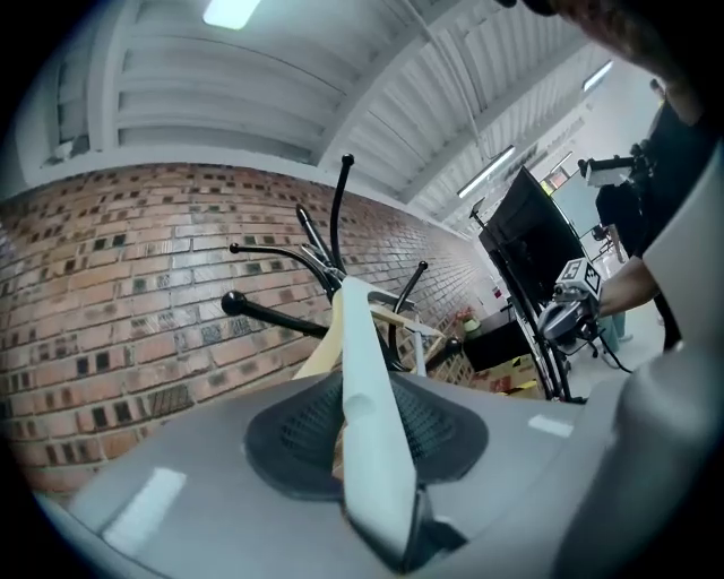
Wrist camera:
<question>The spot at [390, 407] closer than the spot at [449, 171]?
[A] Yes
[B] No</question>
<answer>A</answer>
<question>From where the camera sits, does the spot at [296, 291] lie nearer than the rack @ [334, 221]?
[A] Yes
[B] No</question>
<answer>B</answer>
<question>Does the spot at [446, 259] appear closer to the camera than the spot at [329, 270] in this picture?
[A] Yes
[B] No</question>
<answer>B</answer>
<question>I'm trying to tell which is farther from the camera, the spot at [376, 160] or the spot at [364, 381].
[A] the spot at [364, 381]
[B] the spot at [376, 160]</question>
<answer>B</answer>
<question>distance the spot at [329, 270] and the rack @ [334, 221]
[A] 9 centimetres
[B] 14 centimetres
[C] 6 centimetres
[D] 4 centimetres</question>
<answer>A</answer>
